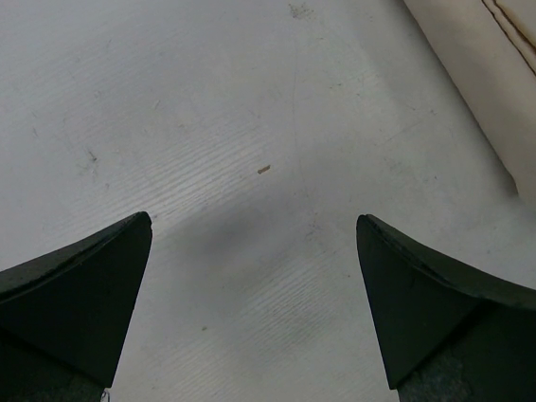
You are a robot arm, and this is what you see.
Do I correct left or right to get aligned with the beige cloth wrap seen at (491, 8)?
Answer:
right
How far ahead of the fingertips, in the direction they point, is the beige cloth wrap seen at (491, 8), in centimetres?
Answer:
17.8 centimetres
